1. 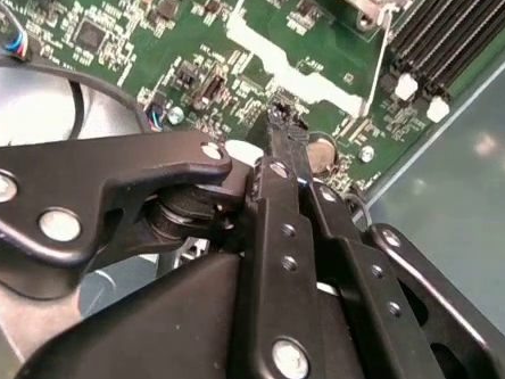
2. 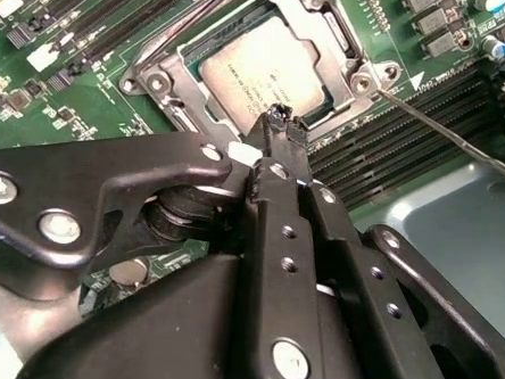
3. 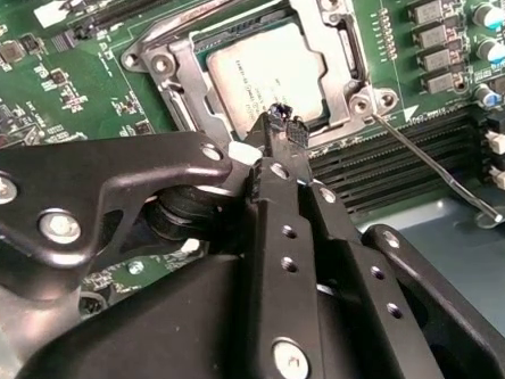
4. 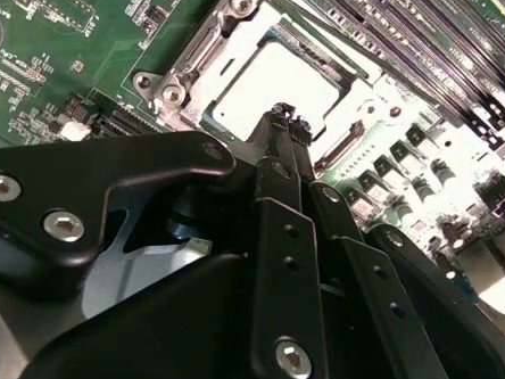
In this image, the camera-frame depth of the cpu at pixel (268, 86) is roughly one hundred eighty-one millimetres.
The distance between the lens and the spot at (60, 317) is seventy millimetres.
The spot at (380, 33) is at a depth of one hundred seventy-four millimetres.
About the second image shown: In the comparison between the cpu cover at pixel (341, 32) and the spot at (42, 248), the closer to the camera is the spot at (42, 248).
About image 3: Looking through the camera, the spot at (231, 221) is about one hundred seventeen millimetres away.
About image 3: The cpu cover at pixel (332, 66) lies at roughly one hundred seventy-eight millimetres from the camera.
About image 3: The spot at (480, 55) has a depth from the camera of one hundred eighty-five millimetres.
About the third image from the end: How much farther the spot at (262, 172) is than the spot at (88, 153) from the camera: thirty-one millimetres.
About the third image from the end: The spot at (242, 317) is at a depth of seventy-two millimetres.
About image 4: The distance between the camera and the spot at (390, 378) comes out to seventy-two millimetres.
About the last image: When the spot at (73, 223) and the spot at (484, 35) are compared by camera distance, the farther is the spot at (484, 35).
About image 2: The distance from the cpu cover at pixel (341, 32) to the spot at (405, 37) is twenty-seven millimetres.
